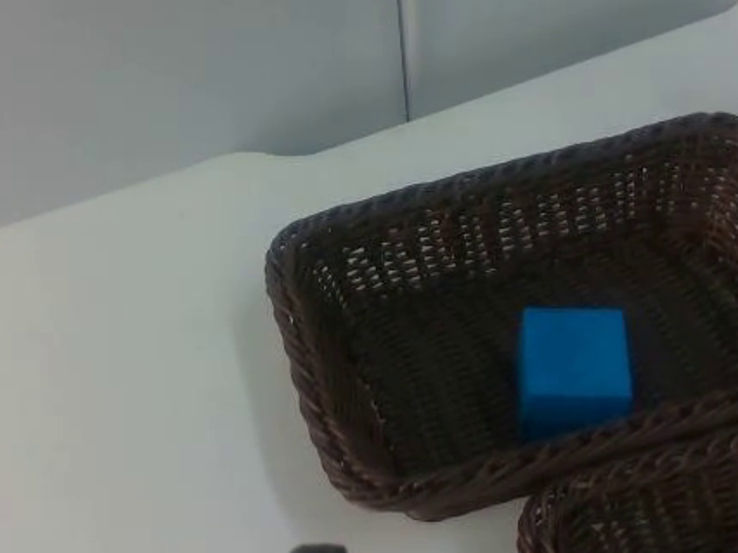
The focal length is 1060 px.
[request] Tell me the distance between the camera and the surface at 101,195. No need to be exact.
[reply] Maybe 72 centimeters.
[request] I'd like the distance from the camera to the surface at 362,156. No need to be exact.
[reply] It's roughly 72 centimeters from the lens.
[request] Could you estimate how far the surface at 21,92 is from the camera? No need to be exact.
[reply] It's about 64 centimeters away.
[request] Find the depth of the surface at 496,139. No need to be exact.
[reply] Its depth is about 72 centimeters.
